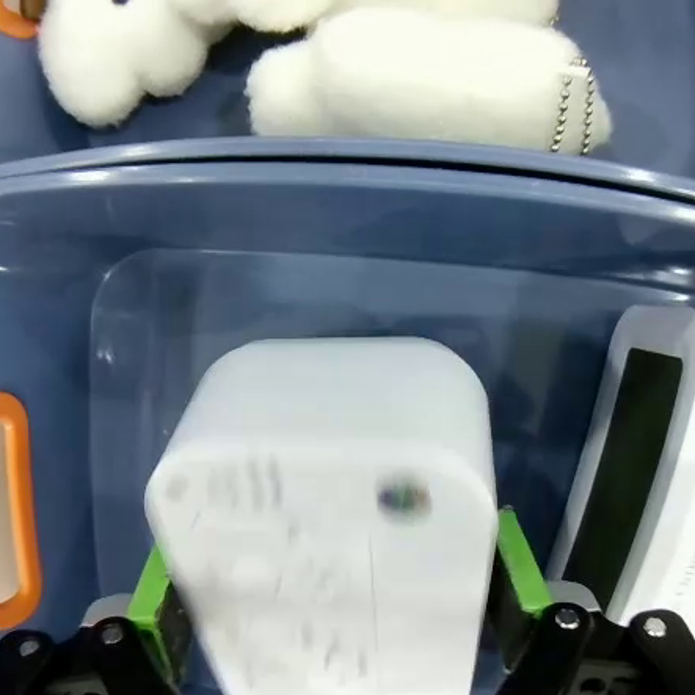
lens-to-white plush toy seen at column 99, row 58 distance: 144mm.
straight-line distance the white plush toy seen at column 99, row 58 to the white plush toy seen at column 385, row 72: 99mm.
